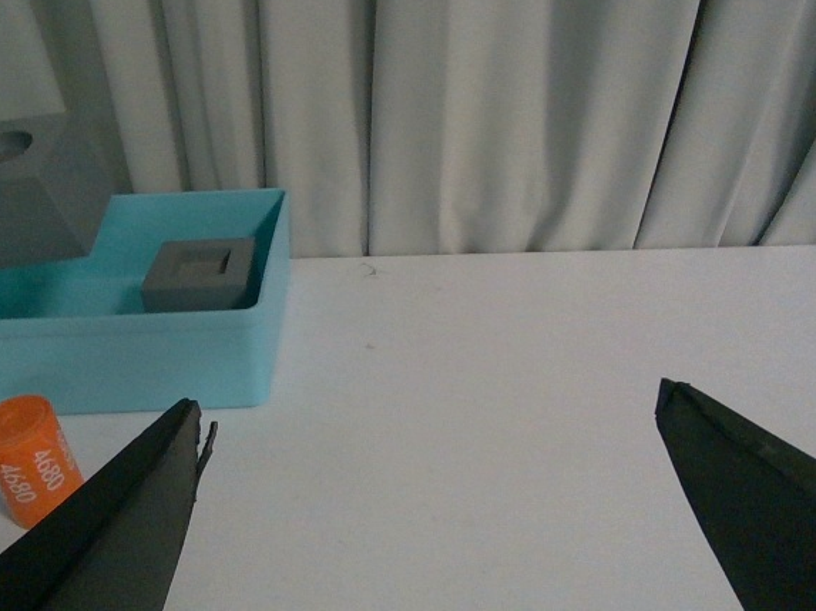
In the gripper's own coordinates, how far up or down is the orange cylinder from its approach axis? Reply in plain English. Nudge it 190 millimetres down.
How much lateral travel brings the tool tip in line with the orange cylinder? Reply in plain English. 222 millimetres to the left.
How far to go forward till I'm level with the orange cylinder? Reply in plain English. 175 millimetres.
